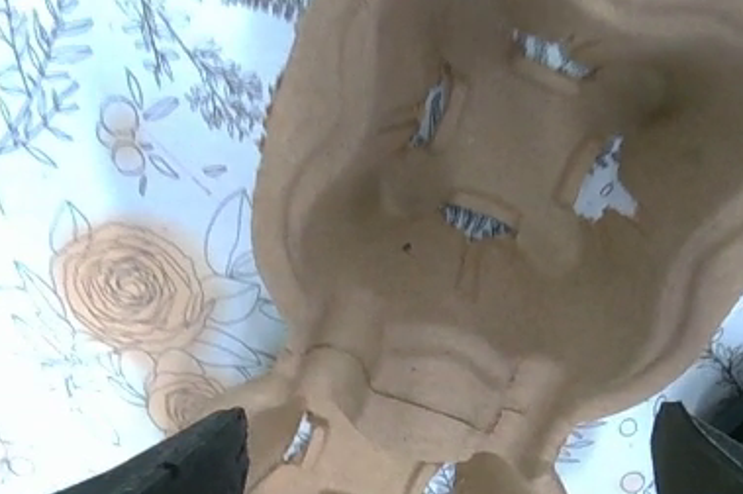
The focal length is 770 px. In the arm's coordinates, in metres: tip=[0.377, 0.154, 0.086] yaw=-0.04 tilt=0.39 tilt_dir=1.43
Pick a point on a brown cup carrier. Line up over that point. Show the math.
Brown cup carrier: pixel (442, 347)
Going straight down, the gripper lands at: (446, 352)
Error right in the picture ≈ -0.001 m
Error up in the picture ≈ 0.001 m
Picture right, in the arm's axes = (cos(yaw), sin(yaw)) = (cos(-0.04), sin(-0.04)) = (0.999, -0.040)
Picture up, in the arm's axes = (-sin(yaw), cos(yaw)) = (0.040, 0.999)
Move = error right · picture right + error up · picture up = -0.001 · (0.999, -0.040) + 0.001 · (0.040, 0.999) = (-0.001, 0.001) m
New position = tip + move = (0.377, 0.154) + (-0.001, 0.001) = (0.376, 0.155) m
Distance to move = √((-0.001)² + 0.001²) = 0.001 m
Already lined up (within 0.02 m)? 0.001 < 0.02, so yes
